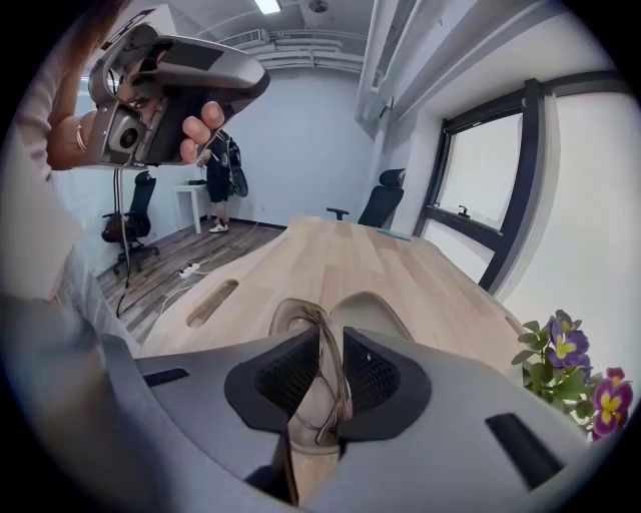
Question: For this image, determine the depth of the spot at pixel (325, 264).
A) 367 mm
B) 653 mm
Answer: A)

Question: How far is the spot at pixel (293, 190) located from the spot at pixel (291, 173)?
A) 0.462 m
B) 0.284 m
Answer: B)

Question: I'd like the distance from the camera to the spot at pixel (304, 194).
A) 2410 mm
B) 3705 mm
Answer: A)

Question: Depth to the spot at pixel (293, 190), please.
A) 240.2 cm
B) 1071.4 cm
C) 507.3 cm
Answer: A)

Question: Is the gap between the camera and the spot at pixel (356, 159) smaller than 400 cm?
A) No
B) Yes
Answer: B)

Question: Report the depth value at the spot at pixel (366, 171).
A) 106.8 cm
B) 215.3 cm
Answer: B)

